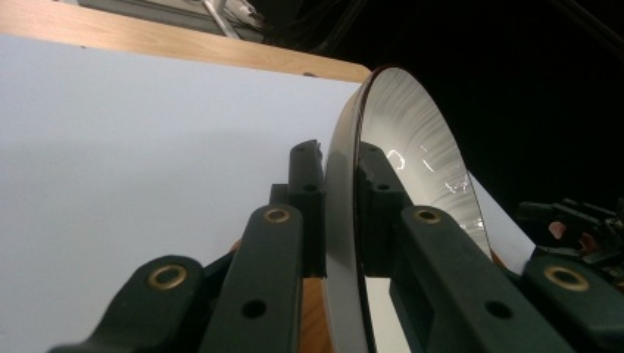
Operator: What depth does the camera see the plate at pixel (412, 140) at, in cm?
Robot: Maybe 20.8 cm.
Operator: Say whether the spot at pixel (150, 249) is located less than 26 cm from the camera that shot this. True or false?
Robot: true
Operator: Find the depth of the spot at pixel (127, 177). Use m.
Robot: Approximately 0.229 m.
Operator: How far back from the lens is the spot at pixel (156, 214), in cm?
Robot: Roughly 22.4 cm.
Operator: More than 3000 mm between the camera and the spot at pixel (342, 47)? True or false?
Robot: false
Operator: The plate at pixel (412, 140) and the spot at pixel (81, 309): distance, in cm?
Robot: Close to 21.4 cm.
